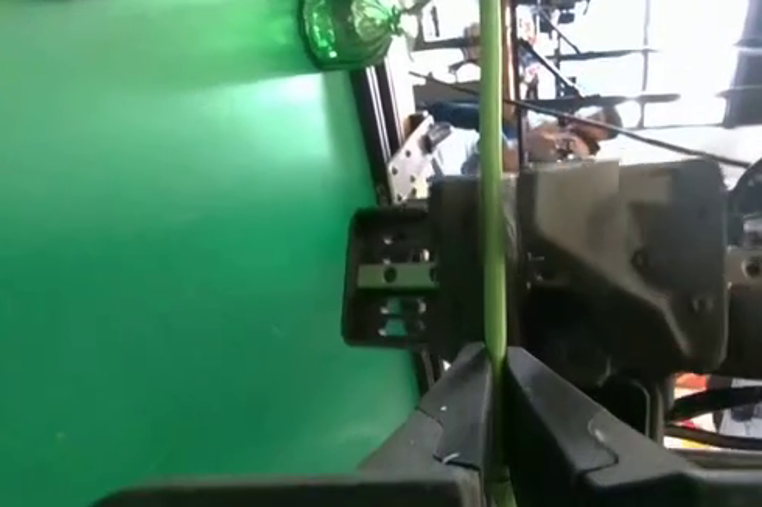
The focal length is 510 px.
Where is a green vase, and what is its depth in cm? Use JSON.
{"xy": [353, 28], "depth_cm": 38.8}
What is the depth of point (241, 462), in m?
0.322
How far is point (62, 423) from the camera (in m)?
0.206
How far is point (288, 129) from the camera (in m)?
0.370
